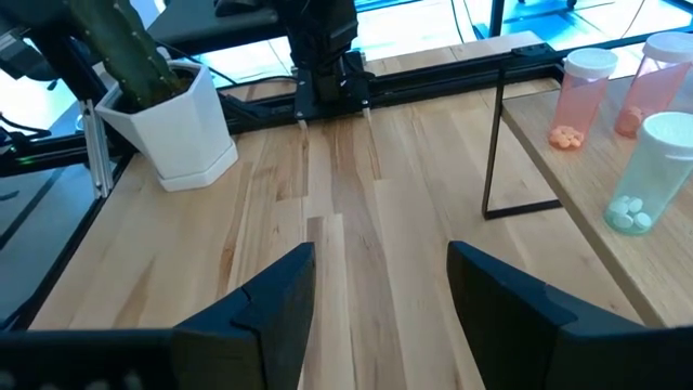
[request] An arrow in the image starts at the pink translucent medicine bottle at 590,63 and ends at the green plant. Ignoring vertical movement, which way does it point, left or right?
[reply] left
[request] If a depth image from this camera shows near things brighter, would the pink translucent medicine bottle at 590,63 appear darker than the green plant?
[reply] no
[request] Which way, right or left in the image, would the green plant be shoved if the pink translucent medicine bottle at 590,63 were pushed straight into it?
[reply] left
